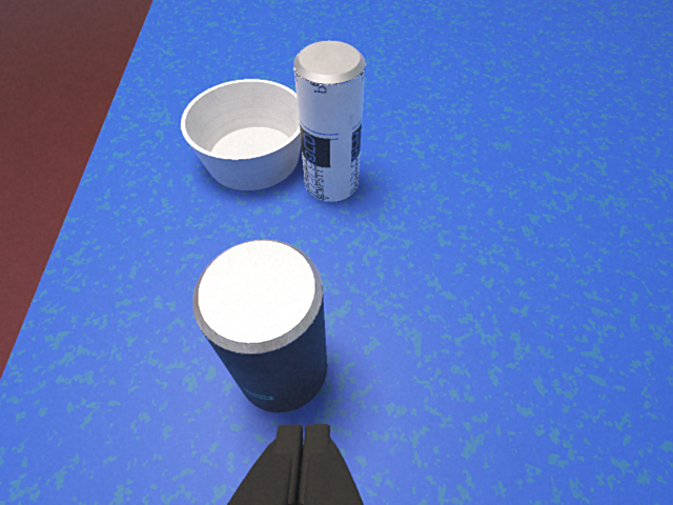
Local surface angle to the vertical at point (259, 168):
12 deg
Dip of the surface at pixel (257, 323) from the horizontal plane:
0 deg
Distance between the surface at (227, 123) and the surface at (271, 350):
12.8 inches
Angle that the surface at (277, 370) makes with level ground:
90 deg
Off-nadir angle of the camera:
34 deg
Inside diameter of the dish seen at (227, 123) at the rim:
4.4 inches
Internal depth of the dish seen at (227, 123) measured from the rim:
1.9 inches
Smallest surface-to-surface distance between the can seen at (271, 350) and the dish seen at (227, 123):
5.5 inches
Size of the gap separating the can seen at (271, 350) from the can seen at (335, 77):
5.1 inches
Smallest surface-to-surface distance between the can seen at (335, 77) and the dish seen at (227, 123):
0.3 inches
